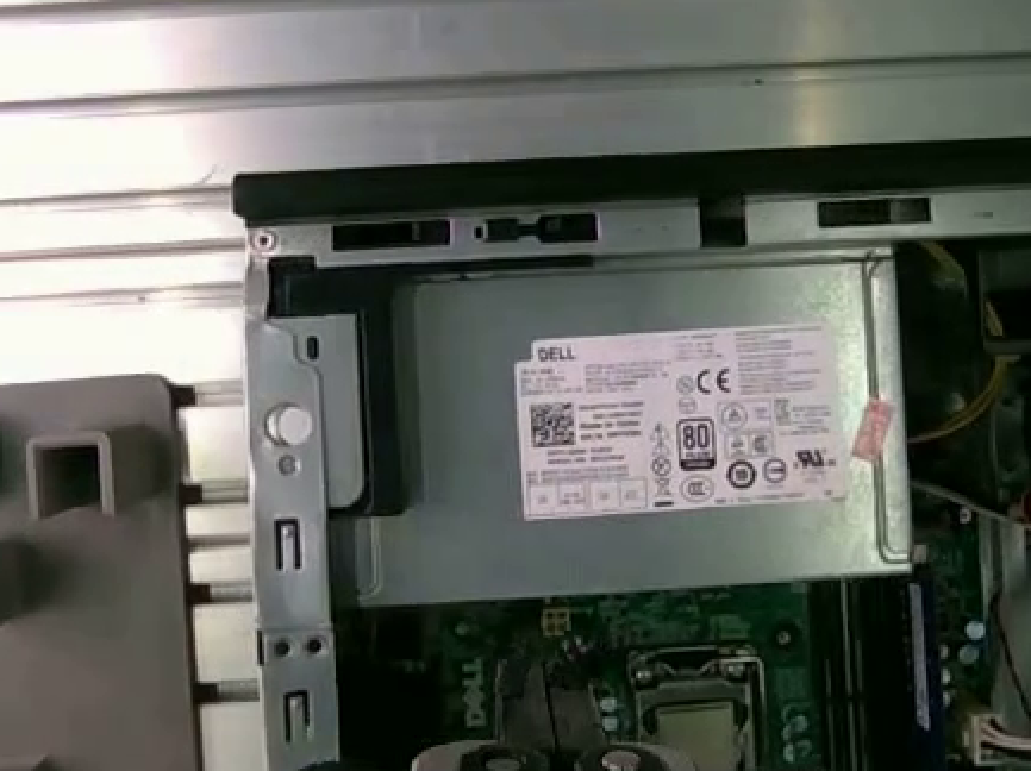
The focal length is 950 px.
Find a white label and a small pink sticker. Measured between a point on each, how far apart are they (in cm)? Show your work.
White label: pixel (708, 417), depth: about 22.5 cm
Small pink sticker: pixel (877, 417), depth: about 22.6 cm
Difference in the image plane: about 4.1 cm
Depth difference = 22.6 - 22.5 = 0.1 cm
Total distance = sqrt(difference in the image plane^2 + depth difference^2) = sqrt(4.1^2 + 0.1^2) = 4.1 cm
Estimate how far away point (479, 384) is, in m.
0.224
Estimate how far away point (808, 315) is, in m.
0.226
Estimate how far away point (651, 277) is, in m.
0.225
